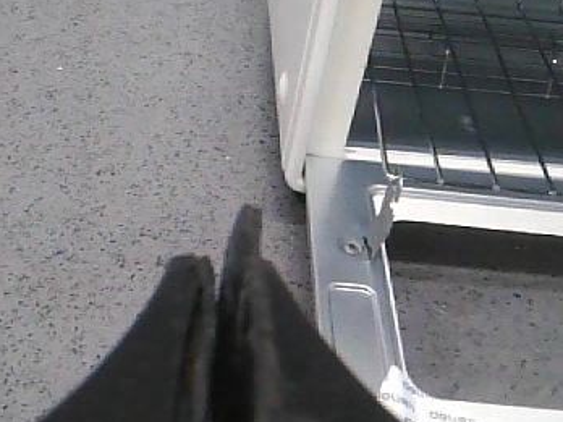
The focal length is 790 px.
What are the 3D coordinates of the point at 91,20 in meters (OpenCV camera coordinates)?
(-0.126, -0.126, 0.510)

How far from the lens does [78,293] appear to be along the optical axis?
34.6cm

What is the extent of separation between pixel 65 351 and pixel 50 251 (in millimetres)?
56

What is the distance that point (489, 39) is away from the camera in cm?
49.8

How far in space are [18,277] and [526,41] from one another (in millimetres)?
341

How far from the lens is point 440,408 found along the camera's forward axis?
29.2cm

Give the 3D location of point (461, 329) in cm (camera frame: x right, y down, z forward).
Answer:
(7.9, 5.1, 36.4)

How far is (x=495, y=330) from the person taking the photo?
366 mm

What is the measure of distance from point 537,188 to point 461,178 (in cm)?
3.6

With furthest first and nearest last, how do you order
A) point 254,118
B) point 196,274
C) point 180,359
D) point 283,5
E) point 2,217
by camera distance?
point 254,118 > point 283,5 > point 2,217 > point 196,274 > point 180,359

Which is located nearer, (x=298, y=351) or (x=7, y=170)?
(x=298, y=351)

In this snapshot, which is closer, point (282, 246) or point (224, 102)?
point (282, 246)

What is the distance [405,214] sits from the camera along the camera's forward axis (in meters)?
0.357

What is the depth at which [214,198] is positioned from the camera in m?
0.402

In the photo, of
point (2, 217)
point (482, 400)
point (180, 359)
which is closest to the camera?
point (180, 359)

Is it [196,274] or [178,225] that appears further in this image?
[178,225]

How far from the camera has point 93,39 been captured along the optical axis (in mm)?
494

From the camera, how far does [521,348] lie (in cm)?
36.1

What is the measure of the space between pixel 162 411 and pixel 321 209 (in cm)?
27.5

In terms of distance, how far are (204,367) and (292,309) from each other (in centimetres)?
1.4

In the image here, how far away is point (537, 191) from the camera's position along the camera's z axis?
379 mm

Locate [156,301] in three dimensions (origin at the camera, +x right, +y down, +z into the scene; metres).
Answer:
(-0.017, 0.012, 0.105)
